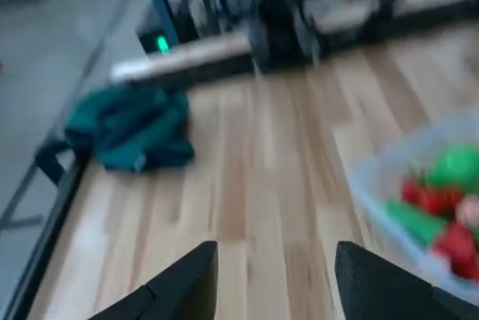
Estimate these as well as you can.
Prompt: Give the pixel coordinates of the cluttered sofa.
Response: I don't see a cluttered sofa.

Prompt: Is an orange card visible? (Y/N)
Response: N

